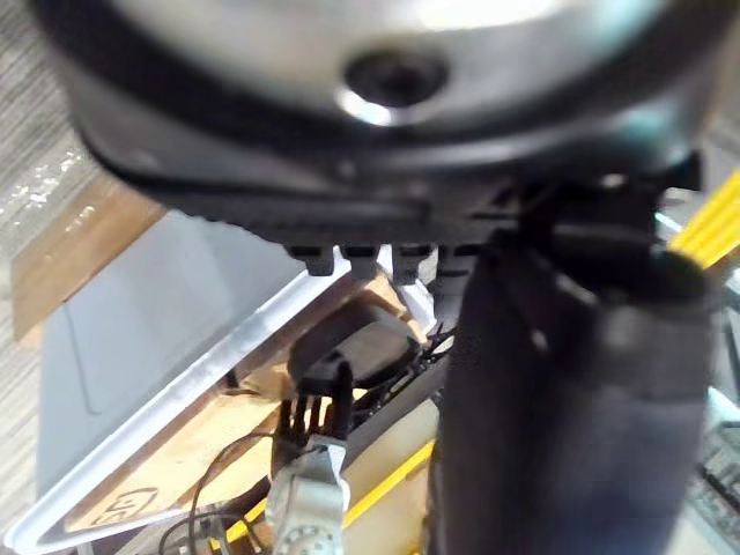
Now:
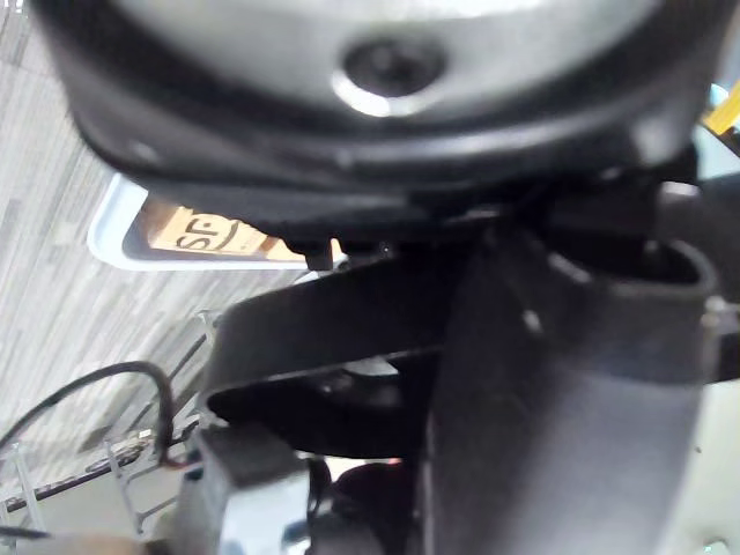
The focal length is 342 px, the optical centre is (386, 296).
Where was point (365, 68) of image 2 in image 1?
moved
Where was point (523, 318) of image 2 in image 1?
on the gripper
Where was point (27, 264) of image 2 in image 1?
out of view
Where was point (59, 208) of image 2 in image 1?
out of view
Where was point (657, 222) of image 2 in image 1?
on the gripper
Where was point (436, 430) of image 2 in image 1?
on the gripper
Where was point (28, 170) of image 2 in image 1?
out of view
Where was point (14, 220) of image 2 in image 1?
out of view
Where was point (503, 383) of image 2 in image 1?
on the gripper
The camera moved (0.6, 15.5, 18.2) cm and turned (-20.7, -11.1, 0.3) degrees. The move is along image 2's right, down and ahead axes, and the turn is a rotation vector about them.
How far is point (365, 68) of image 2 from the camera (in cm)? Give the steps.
Match in image 1: it moved, so can't triangulate
Depth ~ 4.2 cm
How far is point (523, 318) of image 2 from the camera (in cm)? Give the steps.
Match in image 1: it moves with the camera, so can't triangulate
Depth ~ 4.8 cm
